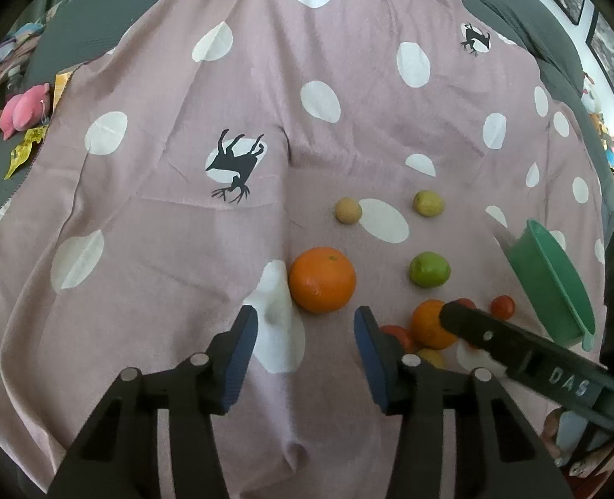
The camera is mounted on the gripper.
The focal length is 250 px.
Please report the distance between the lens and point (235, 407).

11.7 centimetres

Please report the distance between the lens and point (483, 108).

29.3 centimetres

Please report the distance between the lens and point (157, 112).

23.2 centimetres

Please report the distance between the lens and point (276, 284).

14.6 centimetres

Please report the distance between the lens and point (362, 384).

13.9 centimetres

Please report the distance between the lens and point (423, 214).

29.4 centimetres

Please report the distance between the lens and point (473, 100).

28.9 centimetres

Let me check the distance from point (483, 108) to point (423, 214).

24.8 centimetres

